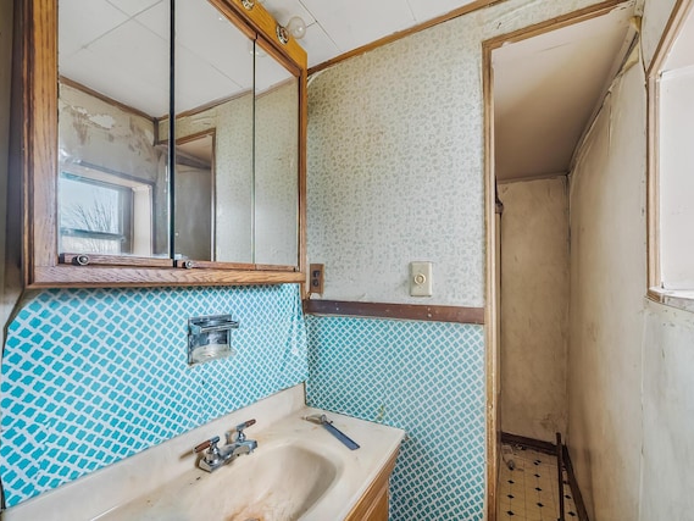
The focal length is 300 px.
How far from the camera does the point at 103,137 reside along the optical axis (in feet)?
2.11

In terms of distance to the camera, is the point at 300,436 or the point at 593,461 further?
the point at 593,461

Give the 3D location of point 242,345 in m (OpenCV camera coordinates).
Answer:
(-0.34, 0.28, 0.99)

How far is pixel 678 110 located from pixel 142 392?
1.44m

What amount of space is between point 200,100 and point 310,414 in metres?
1.12

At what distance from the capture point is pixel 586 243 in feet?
5.33

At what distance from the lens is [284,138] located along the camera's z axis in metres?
1.11

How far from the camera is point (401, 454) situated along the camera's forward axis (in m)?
1.05

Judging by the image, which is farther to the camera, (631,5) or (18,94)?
(631,5)

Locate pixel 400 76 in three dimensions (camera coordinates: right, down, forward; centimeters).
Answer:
(19, -67, 109)

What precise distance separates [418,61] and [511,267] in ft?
6.26

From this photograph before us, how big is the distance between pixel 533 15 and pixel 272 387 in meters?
1.48

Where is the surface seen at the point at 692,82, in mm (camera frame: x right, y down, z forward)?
(772, -398, 675)

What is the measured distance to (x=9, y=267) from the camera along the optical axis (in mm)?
548

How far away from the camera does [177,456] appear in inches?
31.7

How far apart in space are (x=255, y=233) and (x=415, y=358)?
685mm

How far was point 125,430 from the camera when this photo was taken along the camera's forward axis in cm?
71

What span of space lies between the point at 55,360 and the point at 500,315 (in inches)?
104

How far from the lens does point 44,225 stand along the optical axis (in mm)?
496

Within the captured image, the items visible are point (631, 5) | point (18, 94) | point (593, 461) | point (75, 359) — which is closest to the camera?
point (18, 94)

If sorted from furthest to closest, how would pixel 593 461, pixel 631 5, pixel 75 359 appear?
pixel 593 461
pixel 631 5
pixel 75 359

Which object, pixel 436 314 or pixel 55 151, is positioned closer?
pixel 55 151

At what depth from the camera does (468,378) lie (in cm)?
95
